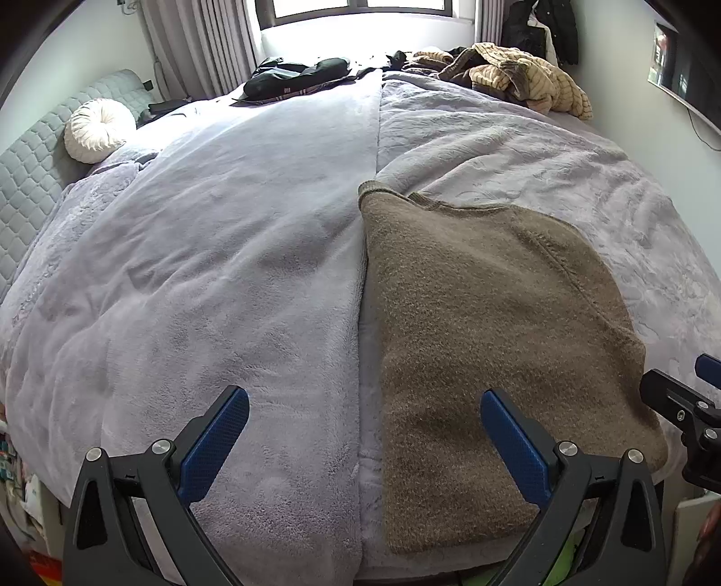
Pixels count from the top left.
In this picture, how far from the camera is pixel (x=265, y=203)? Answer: Measured from the camera, pixel (x=265, y=203) is 315 mm away.
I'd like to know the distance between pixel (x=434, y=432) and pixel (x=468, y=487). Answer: Taking depth into account, pixel (x=434, y=432) and pixel (x=468, y=487) are 35 mm apart.
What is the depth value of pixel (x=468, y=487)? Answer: Seen from the camera, pixel (x=468, y=487) lies at a depth of 110 mm.
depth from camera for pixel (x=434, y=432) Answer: In camera coordinates, pixel (x=434, y=432) has a depth of 129 mm.
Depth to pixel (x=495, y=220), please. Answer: The depth of pixel (x=495, y=220) is 241 mm.
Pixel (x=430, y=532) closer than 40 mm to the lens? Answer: No.
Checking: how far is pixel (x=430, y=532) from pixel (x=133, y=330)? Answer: The real-world distance between pixel (x=430, y=532) and pixel (x=133, y=330) is approximately 287 mm.
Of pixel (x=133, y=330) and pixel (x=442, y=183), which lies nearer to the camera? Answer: Comparing pixel (x=133, y=330) and pixel (x=442, y=183), the smaller distance from the camera belongs to pixel (x=133, y=330).
